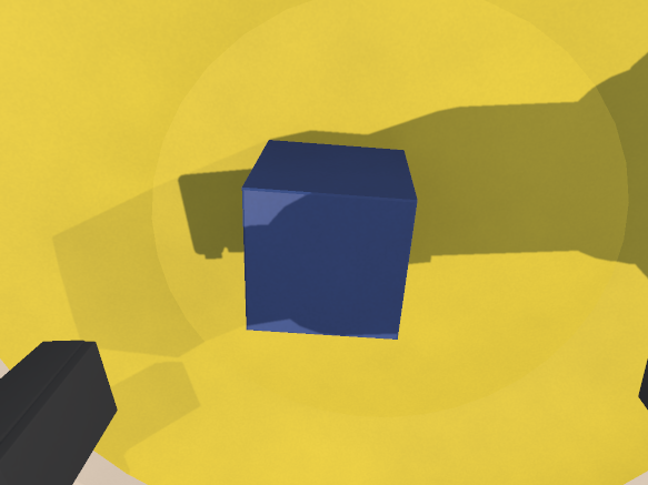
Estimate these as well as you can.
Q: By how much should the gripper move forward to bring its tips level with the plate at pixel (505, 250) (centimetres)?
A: 5.9 centimetres forward.
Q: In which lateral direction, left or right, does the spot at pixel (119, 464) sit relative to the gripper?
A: For the spot at pixel (119, 464), it's left.
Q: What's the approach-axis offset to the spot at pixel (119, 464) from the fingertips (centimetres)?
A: Approx. 4.7 centimetres.
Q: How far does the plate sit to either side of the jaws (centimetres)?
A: 3.9 centimetres right to line up with the plate.
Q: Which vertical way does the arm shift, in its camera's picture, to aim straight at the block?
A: Move up in the image.
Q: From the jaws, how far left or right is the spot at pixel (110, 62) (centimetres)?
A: Something like 5.9 centimetres left.
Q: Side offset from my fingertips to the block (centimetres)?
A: I'd say 0.9 centimetres left.
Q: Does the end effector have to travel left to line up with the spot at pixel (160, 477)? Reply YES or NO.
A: YES
